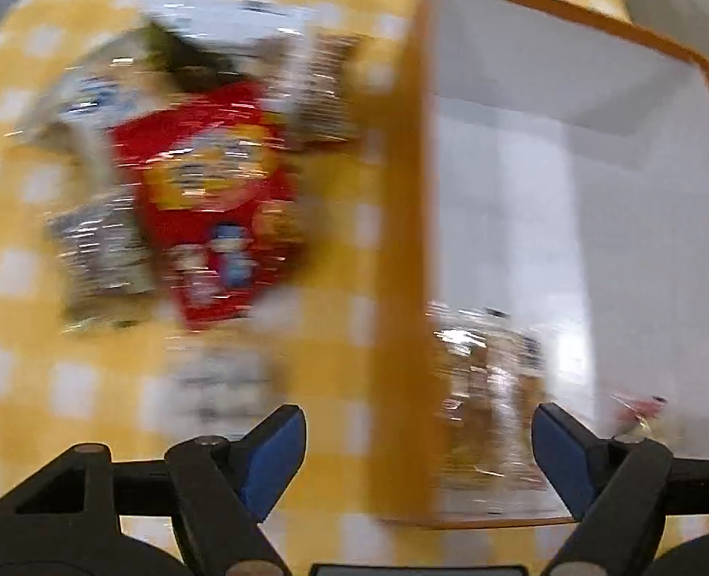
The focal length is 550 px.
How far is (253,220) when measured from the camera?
0.970 ft

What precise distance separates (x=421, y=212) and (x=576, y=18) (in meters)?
0.200

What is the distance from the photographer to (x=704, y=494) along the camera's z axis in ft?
0.258

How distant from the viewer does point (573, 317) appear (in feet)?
1.128

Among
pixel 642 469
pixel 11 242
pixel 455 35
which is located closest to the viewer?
pixel 642 469

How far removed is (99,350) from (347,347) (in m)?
0.142

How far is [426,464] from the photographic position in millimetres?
192

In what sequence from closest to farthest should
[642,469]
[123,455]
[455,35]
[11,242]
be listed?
[642,469] < [123,455] < [11,242] < [455,35]

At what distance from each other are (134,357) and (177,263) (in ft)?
0.188

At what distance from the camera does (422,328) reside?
0.212 metres

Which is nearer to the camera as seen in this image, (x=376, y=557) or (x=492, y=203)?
(x=376, y=557)

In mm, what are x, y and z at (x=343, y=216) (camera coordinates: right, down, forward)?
(-7, -45, 342)

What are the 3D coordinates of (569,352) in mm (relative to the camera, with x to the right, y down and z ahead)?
(138, 42, 336)

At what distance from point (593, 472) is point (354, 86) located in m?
0.342

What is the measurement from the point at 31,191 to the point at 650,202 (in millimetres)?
443

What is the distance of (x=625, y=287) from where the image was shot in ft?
1.176

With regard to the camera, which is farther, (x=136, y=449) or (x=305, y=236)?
(x=305, y=236)

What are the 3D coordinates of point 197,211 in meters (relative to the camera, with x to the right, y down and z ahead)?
(-0.085, -0.040, 0.287)

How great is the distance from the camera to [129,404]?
279mm

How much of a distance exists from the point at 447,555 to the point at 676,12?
793mm

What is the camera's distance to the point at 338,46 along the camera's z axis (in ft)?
1.098

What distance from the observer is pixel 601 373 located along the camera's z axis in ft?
1.097

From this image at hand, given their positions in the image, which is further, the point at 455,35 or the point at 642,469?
the point at 455,35
